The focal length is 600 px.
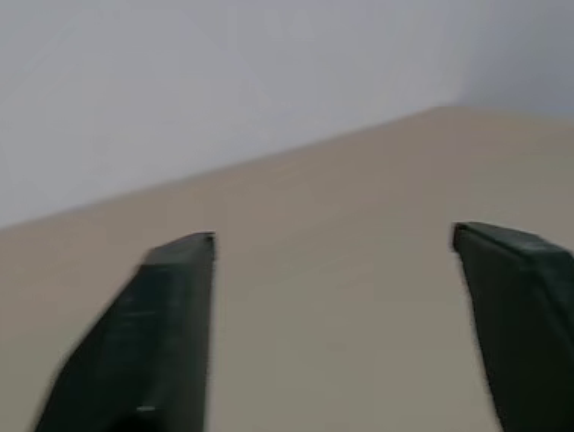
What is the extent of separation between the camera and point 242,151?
0.711 meters

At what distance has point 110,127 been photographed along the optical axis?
0.610 m

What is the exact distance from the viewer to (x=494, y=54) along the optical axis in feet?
2.900

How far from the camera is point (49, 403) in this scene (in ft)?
0.210

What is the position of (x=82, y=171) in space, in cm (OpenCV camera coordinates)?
(-20.9, -4.6, 60.9)

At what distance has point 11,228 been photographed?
548 mm

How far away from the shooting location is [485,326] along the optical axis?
0.091m

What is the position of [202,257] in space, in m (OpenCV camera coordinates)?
(-0.012, 0.006, 0.087)

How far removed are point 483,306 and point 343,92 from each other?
0.702 metres

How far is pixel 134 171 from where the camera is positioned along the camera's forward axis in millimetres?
638

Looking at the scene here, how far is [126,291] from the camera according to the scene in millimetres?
74

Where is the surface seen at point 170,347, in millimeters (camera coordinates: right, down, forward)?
(-13, 14, 66)

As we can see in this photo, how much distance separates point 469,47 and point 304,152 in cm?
31.8

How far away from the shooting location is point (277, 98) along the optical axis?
71.7cm
